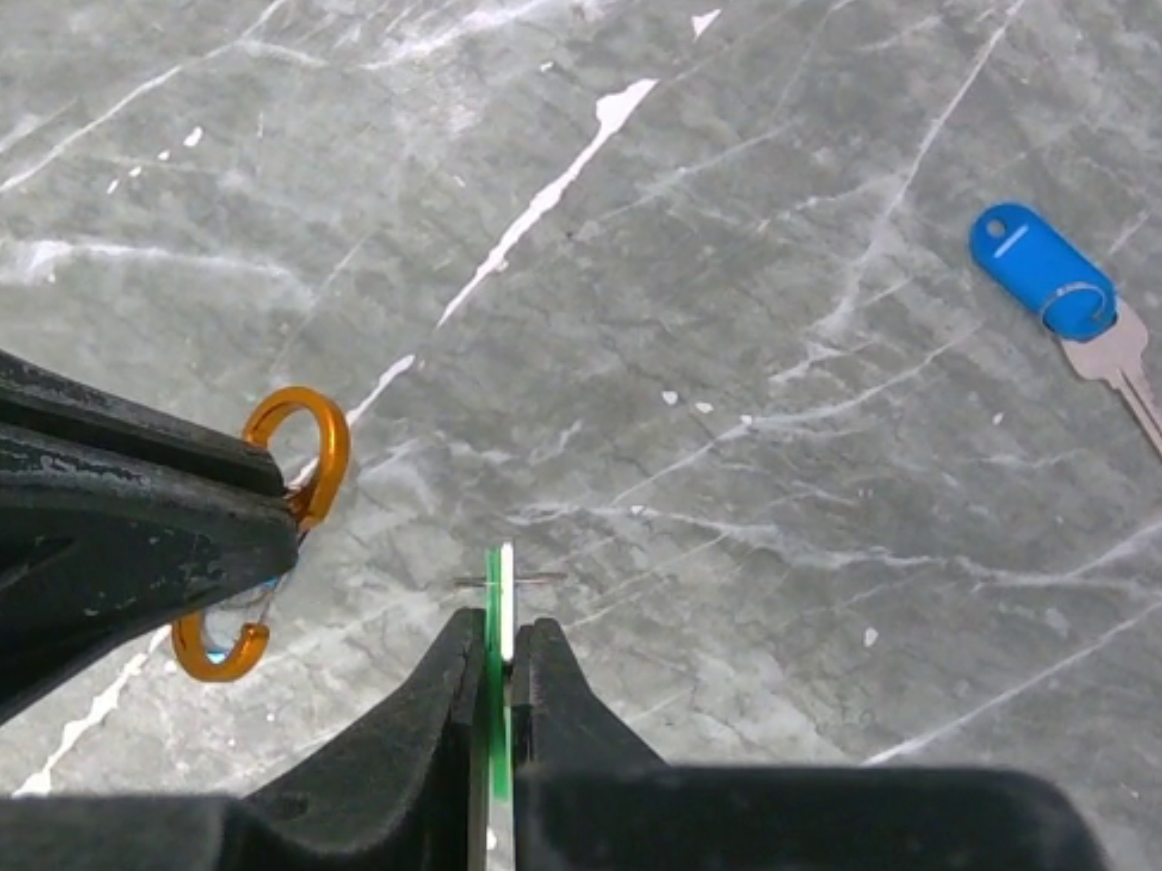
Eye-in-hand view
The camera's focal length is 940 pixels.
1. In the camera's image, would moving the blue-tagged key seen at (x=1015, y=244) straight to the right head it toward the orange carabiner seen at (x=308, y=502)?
no
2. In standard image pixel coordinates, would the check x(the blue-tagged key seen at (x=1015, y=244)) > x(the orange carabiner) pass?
yes
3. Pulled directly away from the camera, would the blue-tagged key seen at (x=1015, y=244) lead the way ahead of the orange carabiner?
yes
